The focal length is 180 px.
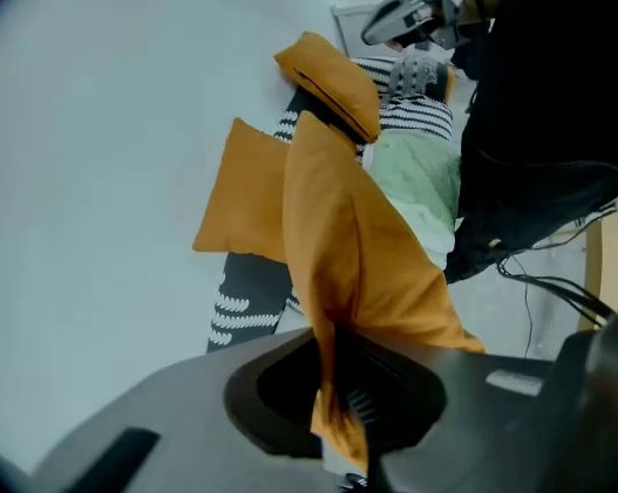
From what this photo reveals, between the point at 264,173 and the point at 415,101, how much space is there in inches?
34.67

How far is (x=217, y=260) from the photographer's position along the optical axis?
1.793ft

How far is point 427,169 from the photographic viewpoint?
50.5 centimetres

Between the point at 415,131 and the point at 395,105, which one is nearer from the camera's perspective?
the point at 415,131

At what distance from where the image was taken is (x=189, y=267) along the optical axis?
1.520ft

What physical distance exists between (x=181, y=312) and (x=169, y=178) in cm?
37.7

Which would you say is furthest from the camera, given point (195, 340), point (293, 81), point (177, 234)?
point (293, 81)

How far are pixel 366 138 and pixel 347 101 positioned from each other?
18.0cm

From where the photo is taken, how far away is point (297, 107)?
60.2cm

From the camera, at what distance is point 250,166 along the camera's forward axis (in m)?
0.429

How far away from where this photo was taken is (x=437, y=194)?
0.480 m

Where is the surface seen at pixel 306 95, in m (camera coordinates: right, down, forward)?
(-0.020, -0.644, 0.614)

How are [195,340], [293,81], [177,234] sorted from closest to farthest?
1. [177,234]
2. [195,340]
3. [293,81]

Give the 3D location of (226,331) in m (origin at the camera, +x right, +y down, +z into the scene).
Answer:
(-0.290, 0.300, 0.563)

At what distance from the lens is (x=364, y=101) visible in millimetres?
548

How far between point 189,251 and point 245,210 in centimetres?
20.7

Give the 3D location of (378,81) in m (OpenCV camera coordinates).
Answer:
(0.342, -0.854, 0.661)

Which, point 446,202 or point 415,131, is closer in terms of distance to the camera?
point 446,202

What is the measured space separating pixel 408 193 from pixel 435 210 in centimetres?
10.3

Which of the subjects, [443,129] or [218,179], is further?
[443,129]

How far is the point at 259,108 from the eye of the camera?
1.679ft

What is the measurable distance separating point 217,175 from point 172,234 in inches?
7.70

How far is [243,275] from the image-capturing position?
1.891ft
